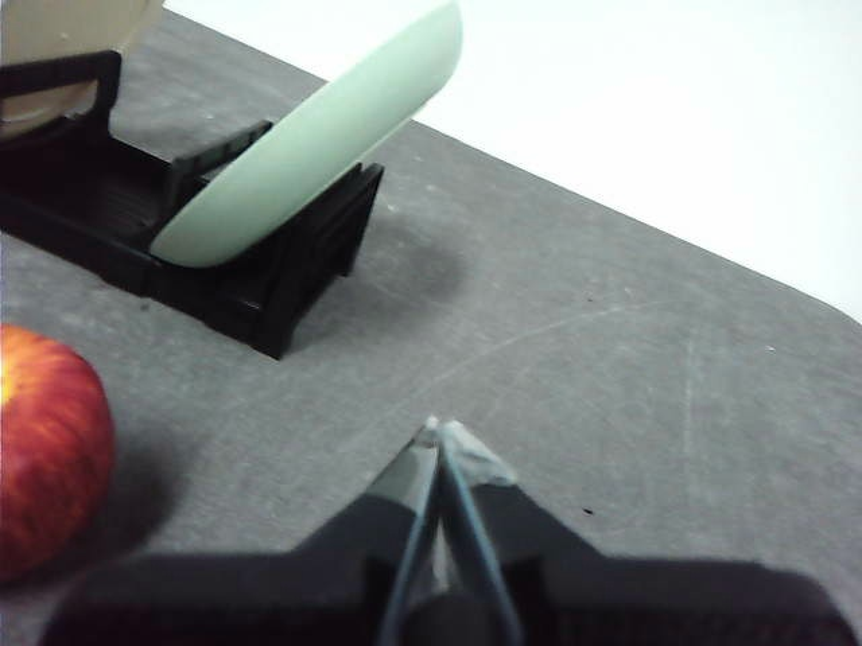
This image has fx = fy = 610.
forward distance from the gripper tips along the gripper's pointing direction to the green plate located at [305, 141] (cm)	12.6
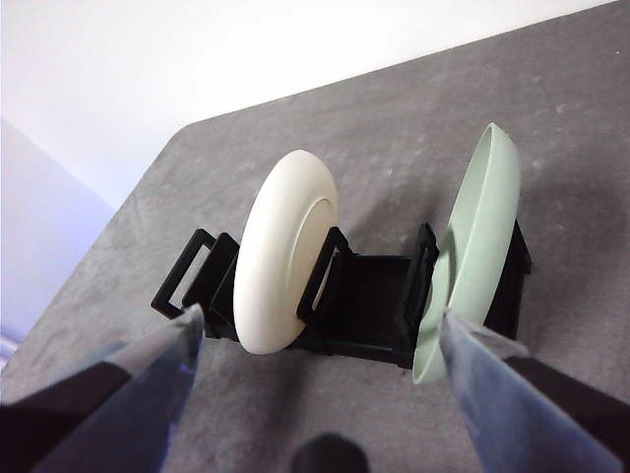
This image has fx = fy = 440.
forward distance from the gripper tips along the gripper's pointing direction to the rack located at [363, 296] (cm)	30.8
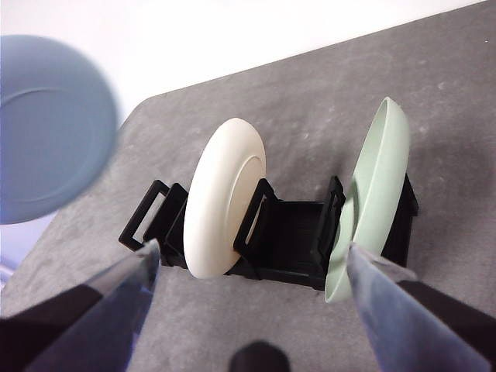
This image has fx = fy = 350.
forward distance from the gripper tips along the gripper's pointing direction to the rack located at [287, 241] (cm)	29.5
